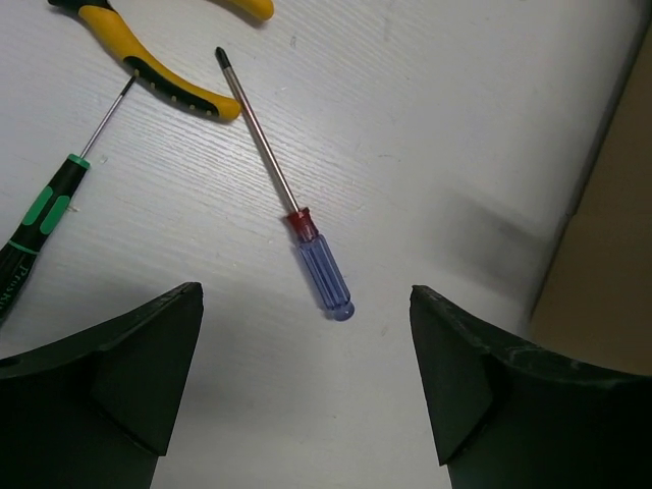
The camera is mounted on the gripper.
[request] Suppose two grippers wait at opposite side edges of the image. Which one, left or right, has the shorter reach to the yellow-handled pliers at (x=157, y=71)? Format: JSON
[reply] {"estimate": "left"}
[request] To centre the yellow-handled pliers at (x=157, y=71) in the next shot, should the wrist yaw right or left? Format: JSON
[reply] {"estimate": "left"}
[request] Seen from the camera, would moving leftward make the gripper's sideways miss of the small dark screwdriver at (x=18, y=254) worse? Format: JSON
[reply] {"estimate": "no"}
[request] If I widen the canvas only on the side where the small dark screwdriver at (x=18, y=254) lies relative to the gripper, do I extend the left or right edge? Format: JSON
[reply] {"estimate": "left"}
